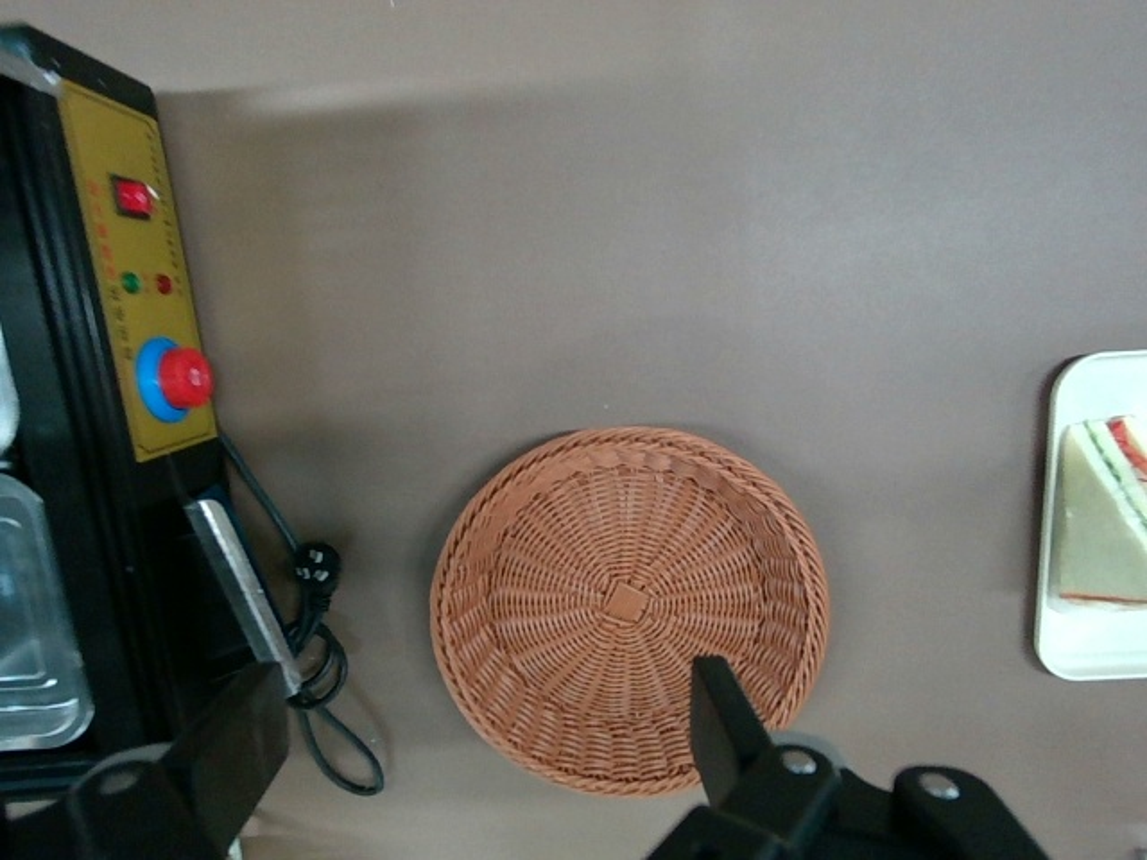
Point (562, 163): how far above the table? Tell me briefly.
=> Measured up from the table, point (562, 163) is at 0.0 cm.
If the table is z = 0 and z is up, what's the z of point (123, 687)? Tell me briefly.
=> Relative to the table, the height of point (123, 687) is 13.5 cm.
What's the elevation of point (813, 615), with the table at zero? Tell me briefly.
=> Point (813, 615) is 5.8 cm above the table.
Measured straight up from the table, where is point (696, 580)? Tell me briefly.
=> Relative to the table, the height of point (696, 580) is 1.7 cm.
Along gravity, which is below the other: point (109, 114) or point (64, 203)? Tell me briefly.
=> Of point (109, 114) and point (64, 203), point (109, 114) is lower.
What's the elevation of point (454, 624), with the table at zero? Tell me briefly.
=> Relative to the table, the height of point (454, 624) is 4.7 cm.
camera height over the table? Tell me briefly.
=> The lens's height over the table is 53.1 cm.
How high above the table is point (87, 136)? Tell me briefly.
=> Relative to the table, the height of point (87, 136) is 9.4 cm.
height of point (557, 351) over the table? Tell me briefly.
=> Relative to the table, the height of point (557, 351) is 0.0 cm.
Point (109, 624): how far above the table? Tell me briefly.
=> Measured up from the table, point (109, 624) is at 13.7 cm.
